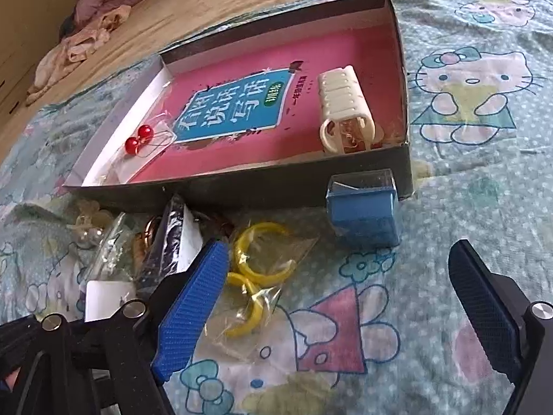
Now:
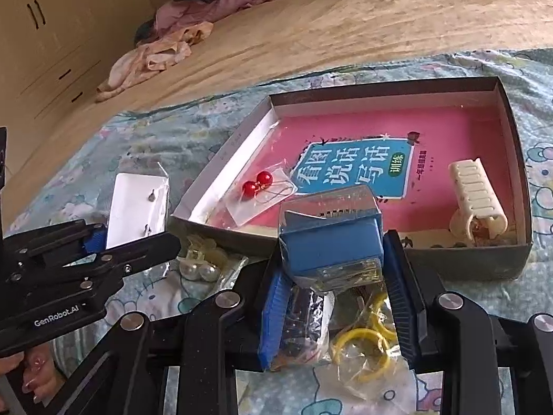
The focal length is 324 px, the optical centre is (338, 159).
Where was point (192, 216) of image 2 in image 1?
[84, 183]
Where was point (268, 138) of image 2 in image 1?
[161, 97]
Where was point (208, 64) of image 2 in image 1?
[121, 44]
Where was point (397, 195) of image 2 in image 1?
[270, 124]
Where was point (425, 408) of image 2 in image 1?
[305, 367]
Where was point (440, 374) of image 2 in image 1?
[321, 324]
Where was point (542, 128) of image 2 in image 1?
[442, 37]
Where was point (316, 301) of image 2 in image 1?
[171, 243]
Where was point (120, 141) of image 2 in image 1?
[42, 135]
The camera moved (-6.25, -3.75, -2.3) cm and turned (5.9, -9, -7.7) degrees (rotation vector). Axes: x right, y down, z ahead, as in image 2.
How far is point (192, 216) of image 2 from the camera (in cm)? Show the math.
Same point in image 1: (84, 183)
Lens distortion: too large to triangulate
Depth by eye ~ 30.1 cm
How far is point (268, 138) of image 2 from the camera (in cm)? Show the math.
Same point in image 1: (161, 97)
Lens distortion: too large to triangulate
Depth by eye ~ 41.6 cm
